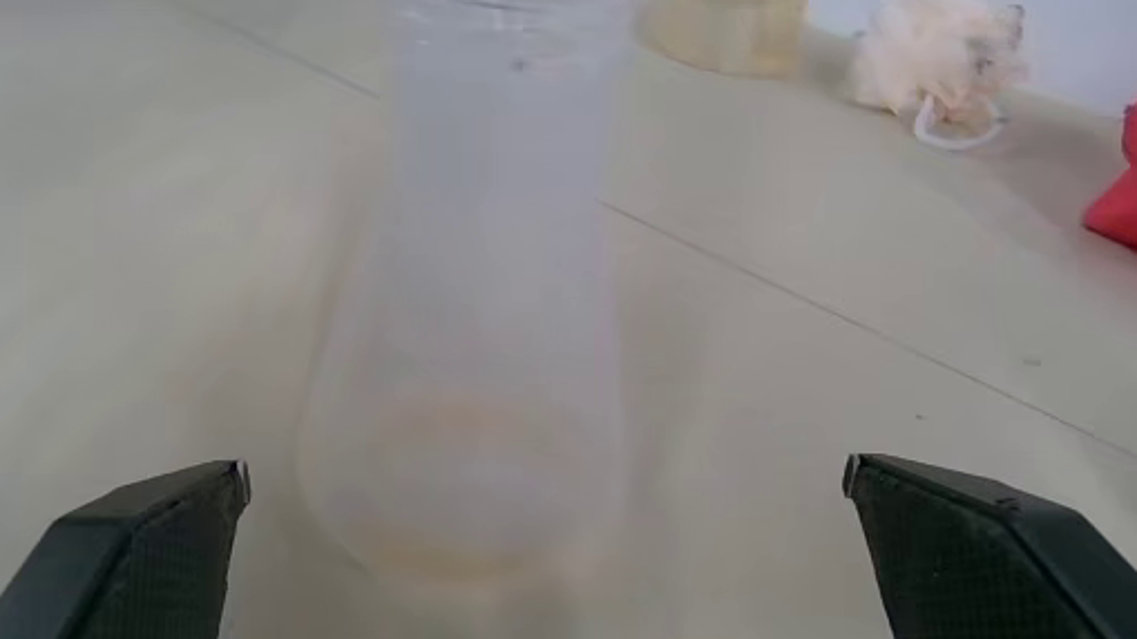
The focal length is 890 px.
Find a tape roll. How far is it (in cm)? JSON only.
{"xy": [724, 14], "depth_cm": 56.5}
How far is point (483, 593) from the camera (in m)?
0.222
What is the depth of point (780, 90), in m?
0.565
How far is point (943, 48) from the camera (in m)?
0.518
